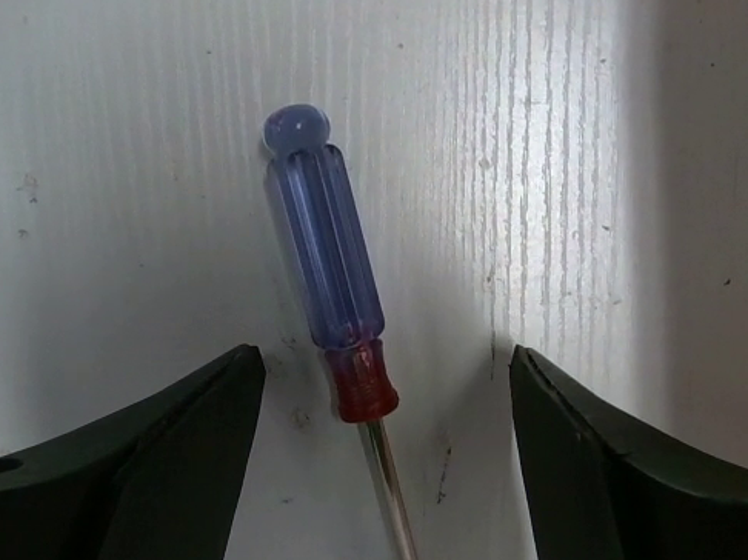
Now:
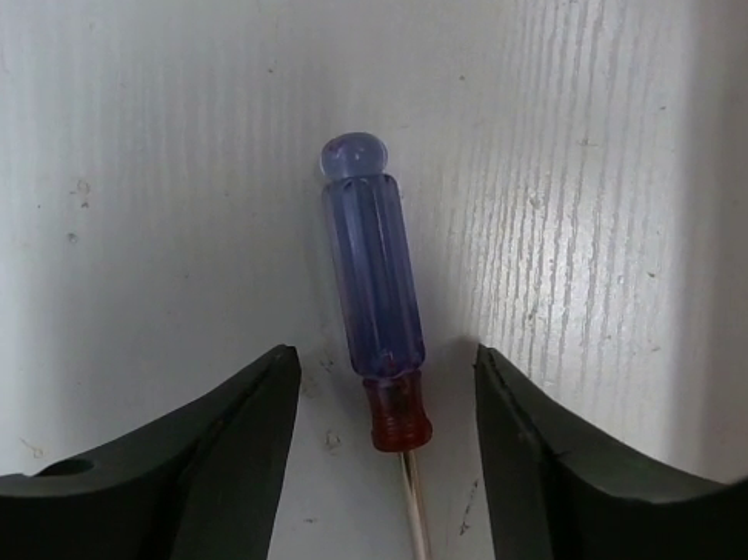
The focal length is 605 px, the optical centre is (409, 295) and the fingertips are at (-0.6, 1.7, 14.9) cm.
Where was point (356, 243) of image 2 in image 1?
[305, 216]
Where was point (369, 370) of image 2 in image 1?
[329, 342]
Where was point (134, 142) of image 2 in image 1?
[78, 133]
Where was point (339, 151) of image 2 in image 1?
[280, 123]
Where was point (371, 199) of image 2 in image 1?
[316, 169]
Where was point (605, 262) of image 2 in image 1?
[559, 218]
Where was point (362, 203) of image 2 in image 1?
[308, 175]
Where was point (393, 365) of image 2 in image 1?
[352, 335]
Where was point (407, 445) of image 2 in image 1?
[373, 414]
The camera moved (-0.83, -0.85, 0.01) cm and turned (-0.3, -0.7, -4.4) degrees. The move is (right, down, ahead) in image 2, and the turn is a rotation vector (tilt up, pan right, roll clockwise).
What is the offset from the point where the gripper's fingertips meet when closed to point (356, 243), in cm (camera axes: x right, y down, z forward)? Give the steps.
In image 1: (305, 216)
Lens distortion: small
Without the rotation = (305, 216) rotated by (0.3, 0.7, 4.4) degrees = (319, 205)
Shift in y = 205 - 243 = -38 px
Pixels from centre = 205 - 295 = -90 px
Depth = (focal length * move down - pixels from centre * move ahead) / shift = (605 * (-0.85) - (-90) * 0.01) / (-38) = (-514.25 - (-0.9)) / (-38) = -513.35 / (-38) = 13.5 cm
Right of the camera = (x - centre x) * depth / focal length = (356 - 409) * 13.5 / 605 = -1.2 cm
Down from the camera = (y - centre y) * depth / focal length = (243 - 295) * 13.5 / 605 = -1.2 cm
From the fingertips = (right, down, depth) - fingertips = (-1.2, -1.2, 13.5) - (-0.6, 1.7, 14.9) = (-0.6, -2.9, -1.4) cm
Would closing now pinch that exact spot? no
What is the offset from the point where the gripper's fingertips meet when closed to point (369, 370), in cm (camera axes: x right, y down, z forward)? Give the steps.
In image 1: (329, 342)
Lens distortion: small
Without the rotation = (329, 342) rotated by (0.3, 0.7, 4.4) degrees = (333, 333)
Shift in y = 333 - 370 = -37 px
Pixels from centre = 333 - 295 = 38 px
Depth = (focal length * move down - pixels from centre * move ahead) / shift = (605 * (-0.85) - 38 * 0.01) / (-37) = (-514.25 - 0.38) / (-37) = -514.63 / (-37) = 13.9 cm
Right of the camera = (x - centre x) * depth / focal length = (369 - 409) * 13.9 / 605 = -0.9 cm
Down from the camera = (y - centre y) * depth / focal length = (370 - 295) * 13.9 / 605 = 1.7 cm
From the fingertips = (right, down, depth) - fingertips = (-0.9, 1.7, 13.9) - (-0.6, 1.7, 14.9) = (-0.3, 0.0, -1.0) cm
Would closing now pinch that exact spot? yes
